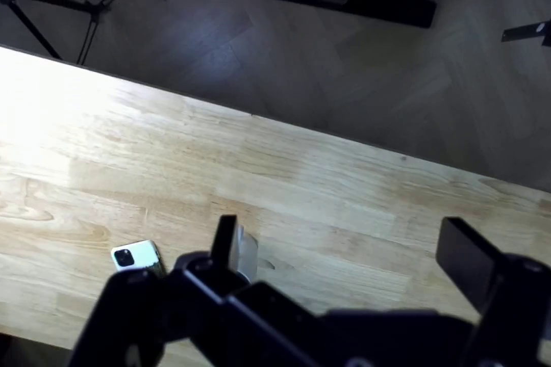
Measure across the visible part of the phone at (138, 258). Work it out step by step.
True size ≈ 8.2 cm
Edges: (111, 258), (161, 258)
Apparent size = 161 − 111 = 50 px
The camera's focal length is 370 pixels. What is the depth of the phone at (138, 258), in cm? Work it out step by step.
Distance from the camera = focal length × true size / apparent size = 370 × 8.2 / 50 = 60.7 cm
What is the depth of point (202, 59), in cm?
120.8
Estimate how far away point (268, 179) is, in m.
0.572
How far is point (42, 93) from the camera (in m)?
0.552
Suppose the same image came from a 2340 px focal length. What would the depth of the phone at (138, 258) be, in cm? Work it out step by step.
Distance from the camera = focal length × true size / apparent size = 2340 × 8.2 / 50 = 383.8 cm
